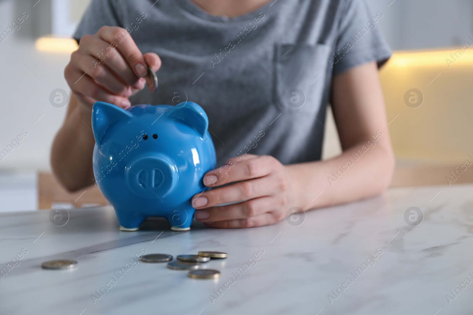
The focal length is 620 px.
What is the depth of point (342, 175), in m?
0.648
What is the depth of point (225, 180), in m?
0.515
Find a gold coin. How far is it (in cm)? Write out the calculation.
Pixel: (59, 264)
Opposite edges: (41, 265), (77, 263)
Apparent span = √((77 − 41)² + (265 − 263)²) = 36 px
True span ≈ 2.4 cm
Distance from the camera = focal length × true span / apparent span = 620 × 2.4 / 36 = 41.3 cm
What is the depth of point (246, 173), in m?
0.522
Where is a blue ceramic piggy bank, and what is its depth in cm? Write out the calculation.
Pixel: (151, 160)
Opposite edges: (137, 105), (172, 229)
Apparent span = √((172 − 137)² + (229 − 105)²) = 129 px
True span ≈ 10.3 cm
Distance from the camera = focal length × true span / apparent span = 620 × 10.3 / 129 = 49.5 cm
